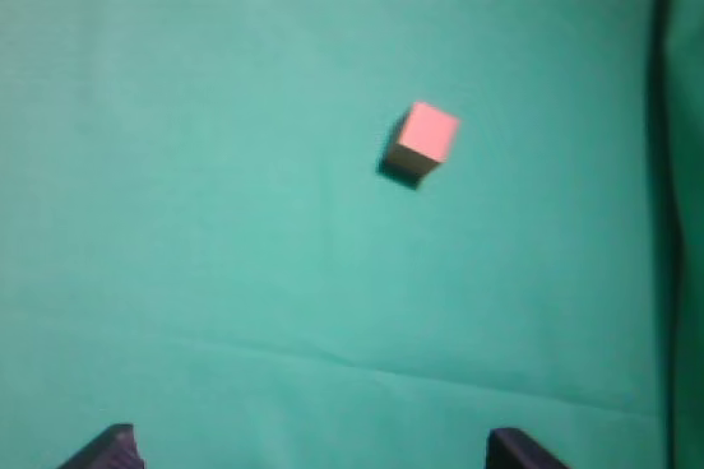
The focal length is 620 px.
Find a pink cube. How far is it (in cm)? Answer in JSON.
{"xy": [420, 147], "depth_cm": 37.8}
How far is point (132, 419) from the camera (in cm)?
33.6
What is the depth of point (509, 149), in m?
0.425
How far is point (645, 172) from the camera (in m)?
0.455
